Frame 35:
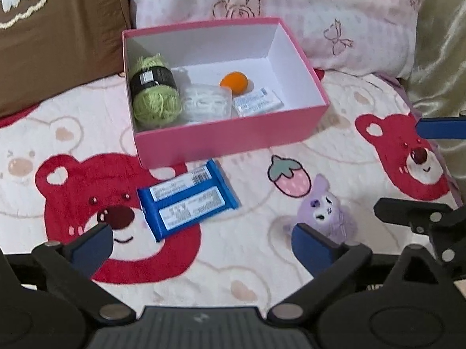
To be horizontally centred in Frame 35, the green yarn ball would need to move right.
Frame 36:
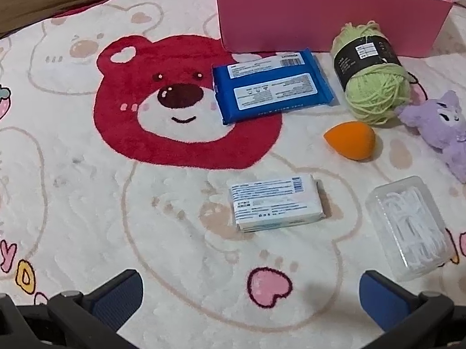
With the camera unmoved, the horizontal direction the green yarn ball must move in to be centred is left.
